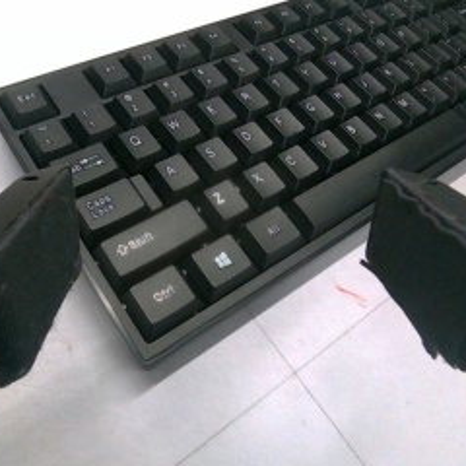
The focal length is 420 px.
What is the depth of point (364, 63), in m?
0.21
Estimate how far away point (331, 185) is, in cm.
17.1
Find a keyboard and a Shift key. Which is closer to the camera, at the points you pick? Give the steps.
Keyboard: at (228, 131), depth ≈ 17.9 cm
Shift key: at (160, 239), depth ≈ 14.5 cm
Depths: 14.5 < 17.9
Answer: Shift key
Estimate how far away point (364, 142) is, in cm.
18.3
